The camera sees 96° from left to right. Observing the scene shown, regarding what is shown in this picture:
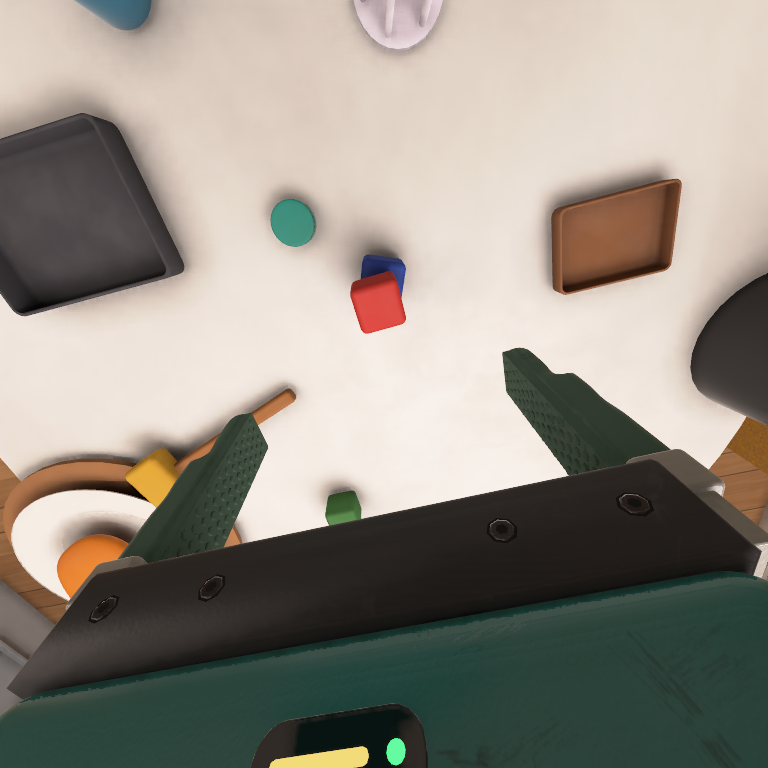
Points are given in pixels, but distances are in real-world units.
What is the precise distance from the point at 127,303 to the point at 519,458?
1.821 feet

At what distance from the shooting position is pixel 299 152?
0.34m

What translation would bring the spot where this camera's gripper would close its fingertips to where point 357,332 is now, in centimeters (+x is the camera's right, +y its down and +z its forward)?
(-3.0, -7.1, 27.0)

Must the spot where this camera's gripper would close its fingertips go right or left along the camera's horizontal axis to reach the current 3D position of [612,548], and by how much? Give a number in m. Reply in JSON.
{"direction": "right", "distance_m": 0.035}

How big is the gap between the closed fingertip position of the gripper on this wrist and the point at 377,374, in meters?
0.30

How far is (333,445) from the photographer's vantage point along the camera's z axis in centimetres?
49.8

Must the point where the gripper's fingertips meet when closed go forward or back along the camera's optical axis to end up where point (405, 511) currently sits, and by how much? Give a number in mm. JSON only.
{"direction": "back", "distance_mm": 88}

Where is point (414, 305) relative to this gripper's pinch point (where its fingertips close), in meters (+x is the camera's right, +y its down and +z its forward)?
(0.039, -0.101, 0.257)

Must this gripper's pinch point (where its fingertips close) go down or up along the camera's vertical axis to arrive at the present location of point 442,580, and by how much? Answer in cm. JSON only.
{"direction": "down", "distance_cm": 2.1}

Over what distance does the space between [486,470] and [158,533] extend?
494 mm

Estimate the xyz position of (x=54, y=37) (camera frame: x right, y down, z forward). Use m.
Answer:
(-0.283, -0.298, 0.296)

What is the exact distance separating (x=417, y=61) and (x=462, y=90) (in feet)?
0.15

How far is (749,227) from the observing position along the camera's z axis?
0.38 meters

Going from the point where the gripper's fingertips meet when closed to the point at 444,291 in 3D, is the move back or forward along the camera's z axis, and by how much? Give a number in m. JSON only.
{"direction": "forward", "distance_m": 0.251}

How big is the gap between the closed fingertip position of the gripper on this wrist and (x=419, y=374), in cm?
30.3

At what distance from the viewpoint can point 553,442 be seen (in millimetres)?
107

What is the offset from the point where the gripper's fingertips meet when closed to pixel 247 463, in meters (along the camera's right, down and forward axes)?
(-0.052, 0.024, -0.015)

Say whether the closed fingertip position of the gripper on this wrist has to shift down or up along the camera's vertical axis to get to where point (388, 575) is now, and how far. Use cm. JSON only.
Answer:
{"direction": "down", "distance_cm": 2.2}

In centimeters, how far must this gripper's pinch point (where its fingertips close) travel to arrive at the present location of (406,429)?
34.3

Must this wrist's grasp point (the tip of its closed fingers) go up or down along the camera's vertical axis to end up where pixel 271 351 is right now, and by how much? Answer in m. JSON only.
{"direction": "up", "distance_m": 0.049}
